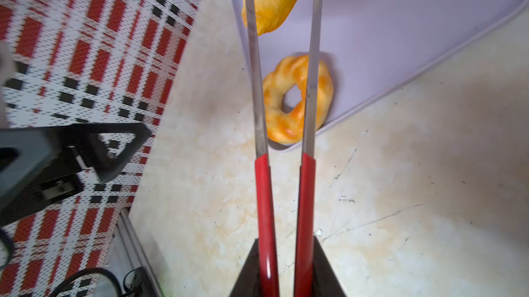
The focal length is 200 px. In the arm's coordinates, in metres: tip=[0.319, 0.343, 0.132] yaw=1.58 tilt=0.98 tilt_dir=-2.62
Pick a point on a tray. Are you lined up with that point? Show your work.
Tray: pixel (400, 18)
Where the gripper would land if it went straight down: (359, 234)
Offset right in the picture ≈ 0.070 m
Offset up in the picture ≈ 0.189 m
Picture right, in the arm's axes = (cos(yaw), sin(yaw)) = (cos(1.58), sin(1.58)) = (-0.009, 1.000)
Picture up, in the arm's axes = (-sin(yaw), cos(yaw)) = (-1.000, -0.009)
Move = offset right · picture right + offset up · picture up = 0.070 · (-0.009, 1.000) + 0.189 · (-1.000, -0.009) = (-0.190, 0.068) m
Goal = tip + move = (0.319, 0.343) + (-0.190, 0.068) = (0.129, 0.411) m
Length of the move = √((-0.190)² + 0.068²) = 0.202 m
Lined up (within 0.02 m)? 0.202 ≥ 0.02, so no
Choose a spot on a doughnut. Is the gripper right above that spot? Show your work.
Doughnut: pixel (285, 124)
Where the gripper would land if it went straight down: (359, 234)
Offset right in the picture ≈ -0.058 m
Offset up in the picture ≈ 0.107 m
Picture right, in the arm's axes = (cos(yaw), sin(yaw)) = (cos(1.58), sin(1.58)) = (-0.009, 1.000)
Picture up, in the arm's axes = (-sin(yaw), cos(yaw)) = (-1.000, -0.009)
Move = offset right · picture right + offset up · picture up = -0.058 · (-0.009, 1.000) + 0.107 · (-1.000, -0.009) = (-0.106, -0.059) m
Goal = tip + move = (0.319, 0.343) + (-0.106, -0.059) = (0.213, 0.284) m
Length of the move = √((-0.106)² + (-0.059)²) = 0.121 m
Lined up (within 0.02 m)? 0.121 ≥ 0.02, so no
